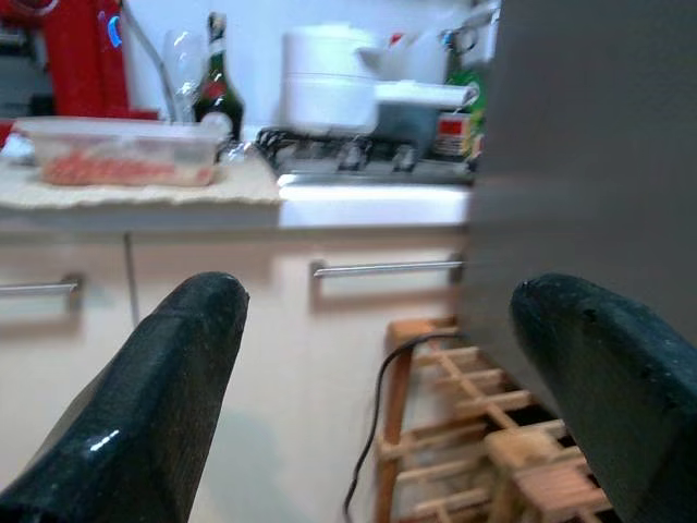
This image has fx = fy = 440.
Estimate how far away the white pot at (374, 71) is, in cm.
75.0
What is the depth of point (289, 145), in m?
0.74
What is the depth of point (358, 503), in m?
0.67
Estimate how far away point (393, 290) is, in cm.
55.5
